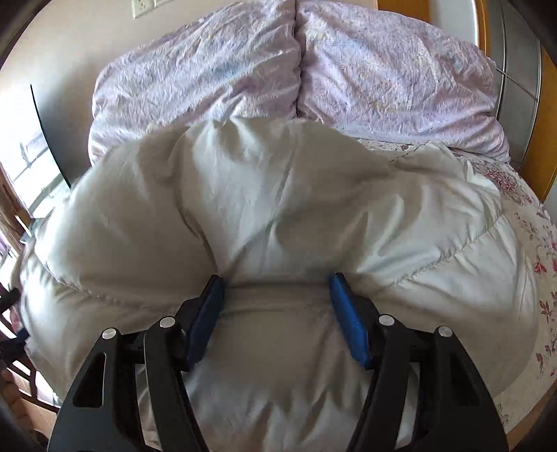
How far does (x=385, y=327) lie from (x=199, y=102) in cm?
44.9

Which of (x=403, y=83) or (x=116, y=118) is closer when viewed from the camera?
(x=403, y=83)

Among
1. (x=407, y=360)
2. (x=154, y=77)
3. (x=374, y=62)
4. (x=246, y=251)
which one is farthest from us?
(x=154, y=77)

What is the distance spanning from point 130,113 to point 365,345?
1.985ft

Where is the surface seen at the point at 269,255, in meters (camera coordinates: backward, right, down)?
(-0.102, -0.004, 0.014)

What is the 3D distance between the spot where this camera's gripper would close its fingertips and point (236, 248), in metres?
0.042

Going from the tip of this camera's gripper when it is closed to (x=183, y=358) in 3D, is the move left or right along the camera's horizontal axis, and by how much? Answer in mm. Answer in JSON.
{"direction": "left", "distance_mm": 32}

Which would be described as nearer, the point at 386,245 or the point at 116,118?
the point at 386,245

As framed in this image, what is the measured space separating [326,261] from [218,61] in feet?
1.441

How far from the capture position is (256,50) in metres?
0.311

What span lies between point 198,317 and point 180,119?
17.08 inches

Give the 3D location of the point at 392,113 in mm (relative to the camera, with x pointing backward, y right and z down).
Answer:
(-333, 224, -219)

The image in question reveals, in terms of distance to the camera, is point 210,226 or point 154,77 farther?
point 154,77

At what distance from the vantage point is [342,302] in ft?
0.298

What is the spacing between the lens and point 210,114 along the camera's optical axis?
0.371 metres

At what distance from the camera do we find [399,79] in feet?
0.937

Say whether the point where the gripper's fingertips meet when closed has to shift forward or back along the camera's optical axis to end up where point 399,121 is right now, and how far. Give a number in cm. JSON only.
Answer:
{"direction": "forward", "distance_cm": 20.5}

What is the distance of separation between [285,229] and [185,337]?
0.065 metres

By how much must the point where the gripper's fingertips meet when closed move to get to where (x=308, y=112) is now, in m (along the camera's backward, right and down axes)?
(-0.246, 0.059, -0.258)

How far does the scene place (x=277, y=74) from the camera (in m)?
0.338

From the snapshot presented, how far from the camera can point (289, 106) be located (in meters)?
0.364

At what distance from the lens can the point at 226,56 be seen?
1.049 ft

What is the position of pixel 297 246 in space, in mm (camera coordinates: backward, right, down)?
(-102, 10, 10)

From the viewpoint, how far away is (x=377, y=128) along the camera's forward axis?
352 millimetres

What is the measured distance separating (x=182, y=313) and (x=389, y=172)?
13.2 cm

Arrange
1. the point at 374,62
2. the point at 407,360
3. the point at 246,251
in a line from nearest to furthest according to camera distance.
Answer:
the point at 407,360
the point at 246,251
the point at 374,62

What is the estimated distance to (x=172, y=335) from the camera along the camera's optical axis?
0.205 feet
